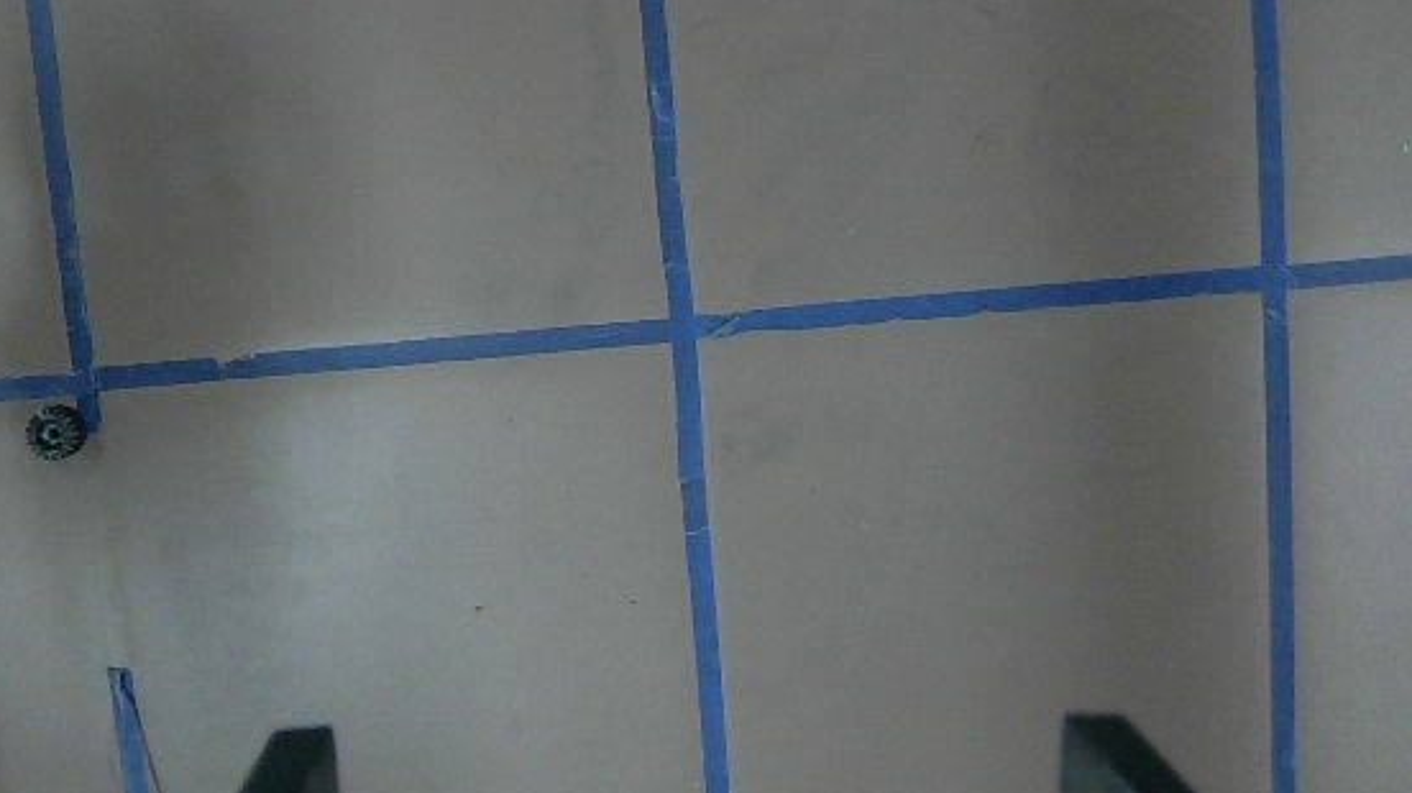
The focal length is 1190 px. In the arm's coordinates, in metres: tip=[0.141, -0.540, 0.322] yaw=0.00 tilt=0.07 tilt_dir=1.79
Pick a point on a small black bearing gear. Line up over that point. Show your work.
Small black bearing gear: pixel (54, 433)
Going straight down, the gripper lands at: (650, 429)
Offset right in the picture ~ -0.243 m
Offset up in the picture ~ 0.005 m
Picture right, in the arm's axes = (cos(yaw), sin(yaw)) = (cos(0.00), sin(0.00)) = (1.000, 0.000)
Picture up, in the arm's axes = (-sin(yaw), cos(yaw)) = (0.000, 1.000)
Move = offset right * picture right + offset up * picture up = -0.243 * (1.000, 0.000) + 0.005 * (0.000, 1.000) = (-0.243, 0.005) m
Target = tip + move = (0.141, -0.540) + (-0.243, 0.005) = (-0.102, -0.535) m
Length of the move = sqrt((-0.243)**2 + 0.005**2) = 0.243 m
Lined up before the move (within 0.02 m)? 0.243 >= 0.02, so no
